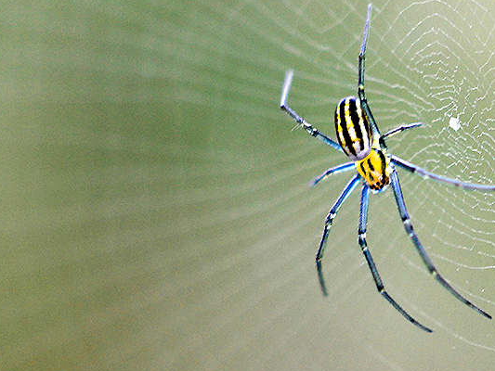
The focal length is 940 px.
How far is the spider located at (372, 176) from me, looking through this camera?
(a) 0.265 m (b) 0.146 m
b
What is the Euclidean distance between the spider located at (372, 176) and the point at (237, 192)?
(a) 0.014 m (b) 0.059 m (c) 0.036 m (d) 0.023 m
b
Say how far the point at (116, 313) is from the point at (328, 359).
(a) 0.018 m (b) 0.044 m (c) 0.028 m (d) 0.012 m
b
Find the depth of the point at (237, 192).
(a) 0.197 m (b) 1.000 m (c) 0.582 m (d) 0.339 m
a
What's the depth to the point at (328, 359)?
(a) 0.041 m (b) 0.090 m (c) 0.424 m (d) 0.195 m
d
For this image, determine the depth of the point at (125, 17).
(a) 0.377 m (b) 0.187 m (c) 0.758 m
b
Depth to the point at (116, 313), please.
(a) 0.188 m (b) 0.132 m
a
